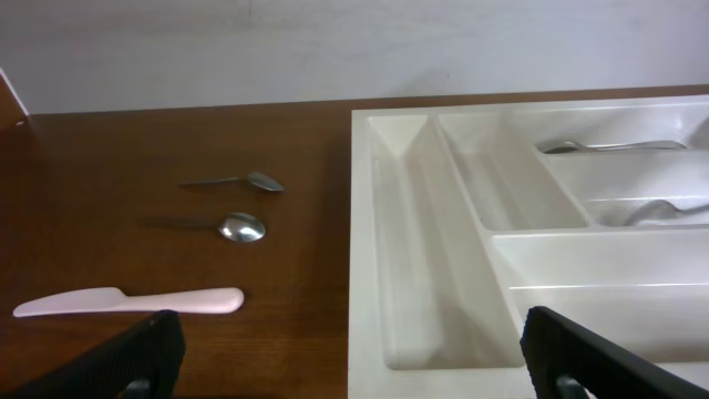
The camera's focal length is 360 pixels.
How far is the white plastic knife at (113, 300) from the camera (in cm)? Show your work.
True span: about 17.5 cm
Endpoints: (24, 302), (242, 299)
Span in the image = sqrt((242 - 24)^2 + (302 - 299)^2) = 218 px
Distance = focal length * true span / span in the image = 360 * 17.5 / 218 = 28.9 cm
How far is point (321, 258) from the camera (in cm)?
30.8
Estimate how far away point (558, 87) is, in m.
0.562
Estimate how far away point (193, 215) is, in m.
0.363
